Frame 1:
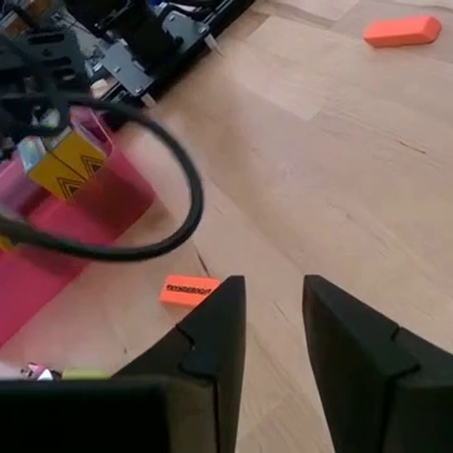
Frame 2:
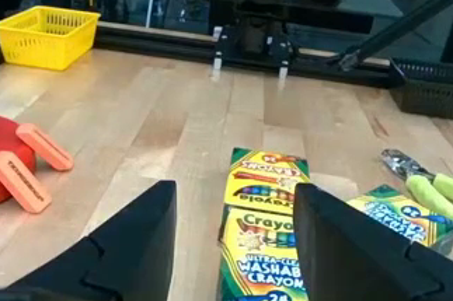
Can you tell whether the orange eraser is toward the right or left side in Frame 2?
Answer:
left
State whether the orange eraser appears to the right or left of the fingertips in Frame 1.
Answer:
right
